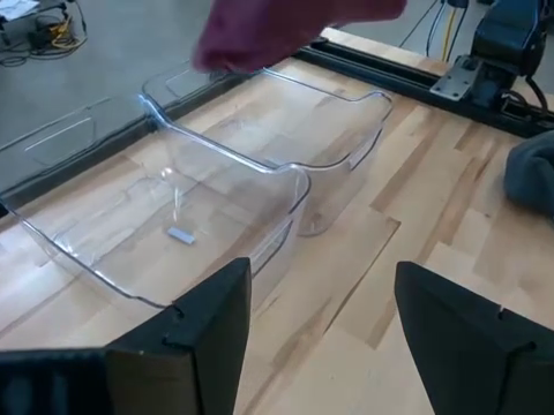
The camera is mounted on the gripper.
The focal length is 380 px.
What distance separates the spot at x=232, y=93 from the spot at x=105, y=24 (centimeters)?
298.1 cm.
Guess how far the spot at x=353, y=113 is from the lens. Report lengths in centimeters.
58.2 cm.
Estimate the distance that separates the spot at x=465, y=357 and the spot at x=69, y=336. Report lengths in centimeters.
34.3 cm.
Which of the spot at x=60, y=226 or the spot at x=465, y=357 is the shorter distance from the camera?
The spot at x=465, y=357.
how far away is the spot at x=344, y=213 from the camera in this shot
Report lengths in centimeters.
43.1 cm.
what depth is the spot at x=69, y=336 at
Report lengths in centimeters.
32.6 cm.
